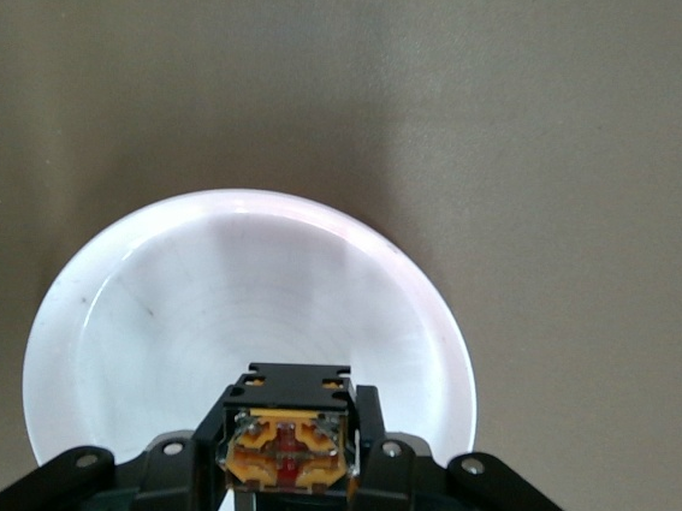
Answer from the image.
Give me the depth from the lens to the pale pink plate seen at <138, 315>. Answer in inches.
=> 7.8 in.
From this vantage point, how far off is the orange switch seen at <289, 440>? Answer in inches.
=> 4.8 in.
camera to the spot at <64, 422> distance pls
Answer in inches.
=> 8.0 in.
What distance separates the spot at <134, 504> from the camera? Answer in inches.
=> 3.6 in.
